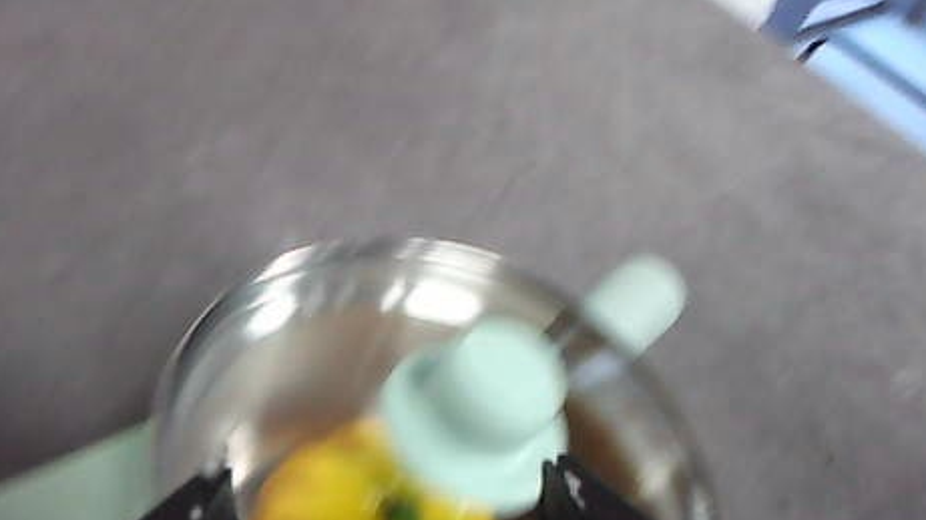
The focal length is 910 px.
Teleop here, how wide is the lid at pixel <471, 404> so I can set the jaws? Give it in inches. About 1.9 inches across.
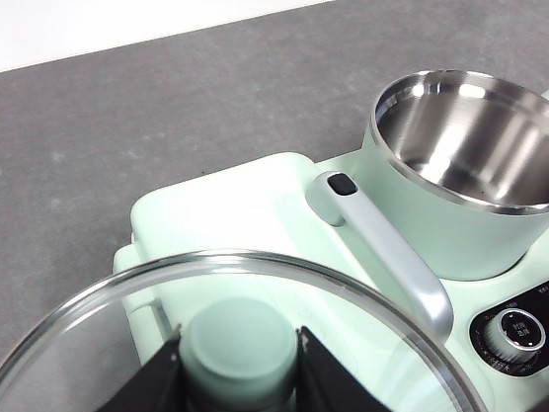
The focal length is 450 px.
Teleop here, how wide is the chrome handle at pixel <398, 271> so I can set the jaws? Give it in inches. About 1.3 inches across.
